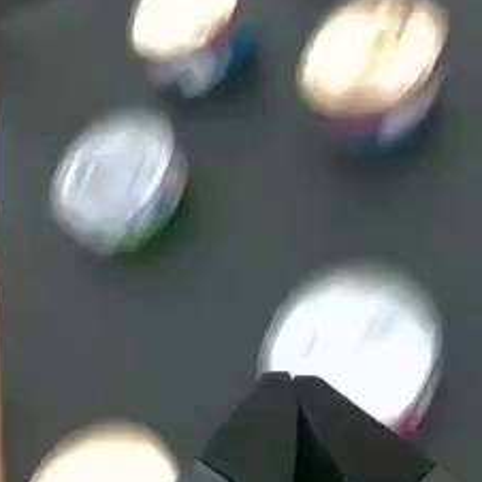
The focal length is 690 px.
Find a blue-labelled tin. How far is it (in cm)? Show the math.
Position in the image: (188, 33)
Opposite edges: (132, 33), (242, 19)
Size in pixels = √((242 - 132)² + (33 - 19)²) = 111 px
Real size ≈ 8.2 cm
Distance from the camera = focal length · real size / size in pixels = 690 · 8.2 / 111 = 51.0 cm
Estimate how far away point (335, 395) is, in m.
0.095
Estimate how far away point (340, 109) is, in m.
0.414
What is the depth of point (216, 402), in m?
0.387
